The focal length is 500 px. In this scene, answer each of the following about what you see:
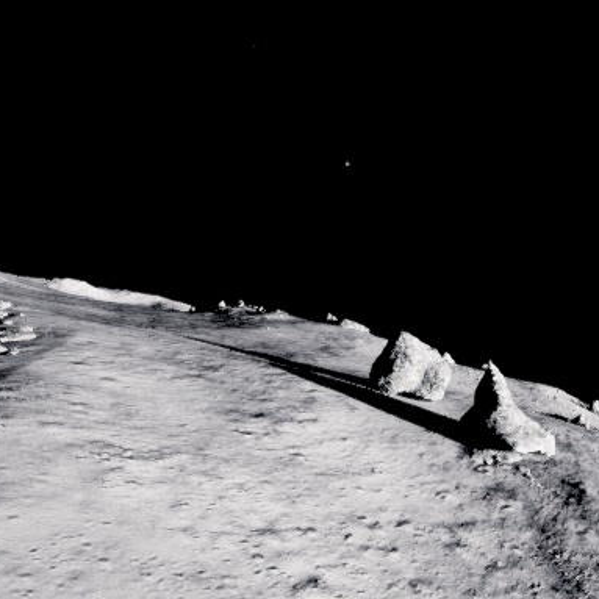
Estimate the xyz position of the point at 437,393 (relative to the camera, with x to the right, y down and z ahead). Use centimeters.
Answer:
(1339, 957, 4854)

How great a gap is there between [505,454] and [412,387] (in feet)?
45.8

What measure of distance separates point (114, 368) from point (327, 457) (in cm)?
1509

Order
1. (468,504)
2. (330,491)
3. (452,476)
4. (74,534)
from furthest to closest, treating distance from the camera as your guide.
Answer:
1. (452,476)
2. (468,504)
3. (330,491)
4. (74,534)

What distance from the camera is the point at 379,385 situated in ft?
162

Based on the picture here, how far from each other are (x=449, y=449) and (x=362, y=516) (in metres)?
14.4

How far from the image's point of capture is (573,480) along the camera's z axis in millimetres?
34109

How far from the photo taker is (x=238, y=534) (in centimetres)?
1858

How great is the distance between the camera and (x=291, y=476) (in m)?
25.3

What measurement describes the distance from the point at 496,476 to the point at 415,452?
5.43 m

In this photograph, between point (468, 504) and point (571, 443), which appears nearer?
point (468, 504)

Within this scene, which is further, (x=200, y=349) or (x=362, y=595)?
(x=200, y=349)

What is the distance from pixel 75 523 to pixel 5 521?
6.94 ft

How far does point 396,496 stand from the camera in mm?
26672

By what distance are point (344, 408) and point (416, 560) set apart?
18.8 meters

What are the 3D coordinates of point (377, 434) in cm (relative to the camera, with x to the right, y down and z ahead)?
(566, 1004, 3557)

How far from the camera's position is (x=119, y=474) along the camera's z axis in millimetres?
19567

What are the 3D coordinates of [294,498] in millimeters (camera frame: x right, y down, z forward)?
(-226, 9753, 23125)

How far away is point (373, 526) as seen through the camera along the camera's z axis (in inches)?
900

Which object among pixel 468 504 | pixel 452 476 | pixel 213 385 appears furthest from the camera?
pixel 213 385

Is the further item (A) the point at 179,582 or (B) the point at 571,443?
(B) the point at 571,443

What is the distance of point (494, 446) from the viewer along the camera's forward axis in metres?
37.2

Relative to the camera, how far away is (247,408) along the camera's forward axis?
33062 millimetres
